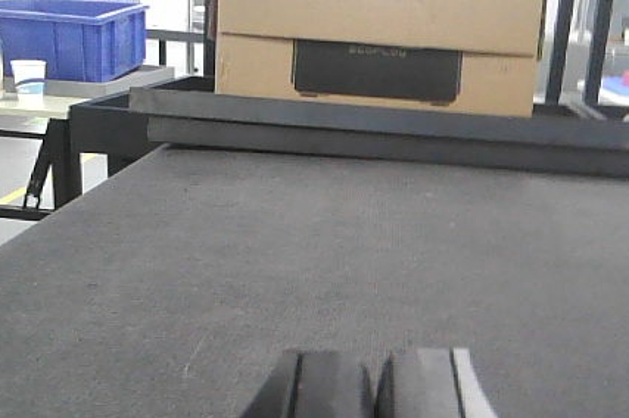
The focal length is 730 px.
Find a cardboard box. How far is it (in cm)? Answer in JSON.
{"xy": [341, 25], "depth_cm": 103.3}
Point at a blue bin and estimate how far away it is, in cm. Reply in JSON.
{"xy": [92, 40], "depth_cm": 160.3}
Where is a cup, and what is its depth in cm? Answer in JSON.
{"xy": [27, 69], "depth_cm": 155.1}
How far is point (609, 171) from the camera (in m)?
1.040
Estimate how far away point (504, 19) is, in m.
1.019
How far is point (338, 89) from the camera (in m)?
1.055
